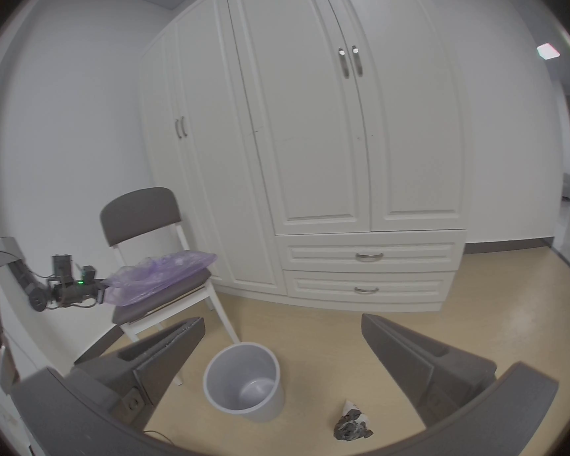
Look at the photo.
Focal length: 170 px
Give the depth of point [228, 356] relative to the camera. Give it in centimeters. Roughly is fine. 46 centimeters.
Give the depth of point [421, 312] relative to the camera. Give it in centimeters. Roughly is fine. 66 centimeters.
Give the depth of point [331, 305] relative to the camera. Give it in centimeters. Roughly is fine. 82 centimeters.
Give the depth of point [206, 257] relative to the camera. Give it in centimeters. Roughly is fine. 59 centimeters.
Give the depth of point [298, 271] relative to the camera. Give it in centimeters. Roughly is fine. 80 centimeters.
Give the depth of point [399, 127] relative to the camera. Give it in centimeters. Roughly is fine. 44 centimeters.
